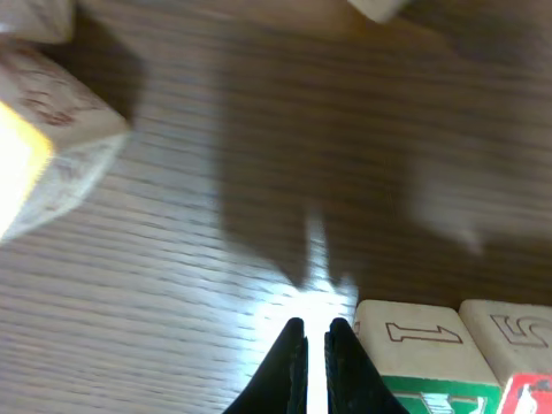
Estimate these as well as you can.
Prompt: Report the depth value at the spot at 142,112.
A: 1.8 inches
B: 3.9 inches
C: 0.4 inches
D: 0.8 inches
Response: B

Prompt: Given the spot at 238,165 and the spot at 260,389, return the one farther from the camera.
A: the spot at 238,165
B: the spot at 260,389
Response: A

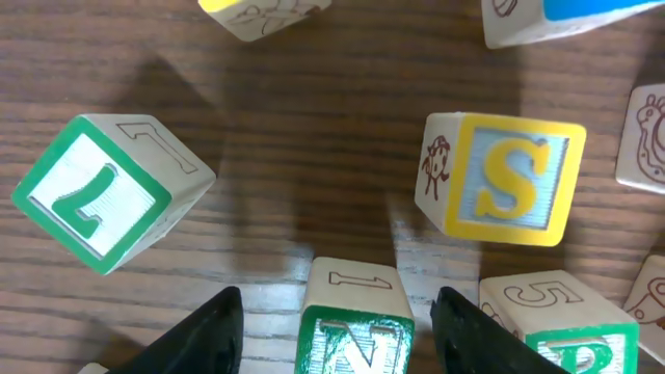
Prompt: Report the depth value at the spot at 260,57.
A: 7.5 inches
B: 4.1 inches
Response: B

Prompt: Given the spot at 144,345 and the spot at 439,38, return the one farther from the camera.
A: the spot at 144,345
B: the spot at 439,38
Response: A

